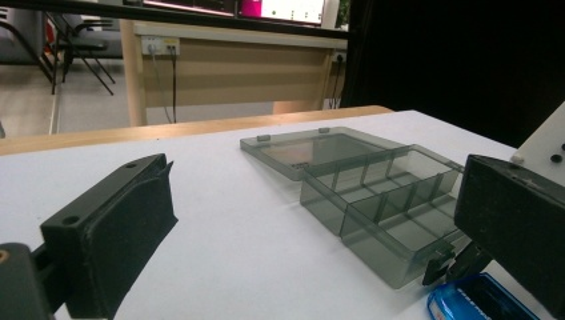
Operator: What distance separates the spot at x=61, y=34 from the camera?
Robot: ~2.74 metres.
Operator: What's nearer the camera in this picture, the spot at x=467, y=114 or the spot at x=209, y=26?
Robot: The spot at x=467, y=114.
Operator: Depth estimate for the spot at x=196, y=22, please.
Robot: ~1.25 metres.
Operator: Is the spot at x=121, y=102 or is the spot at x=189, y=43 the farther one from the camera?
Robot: The spot at x=121, y=102.
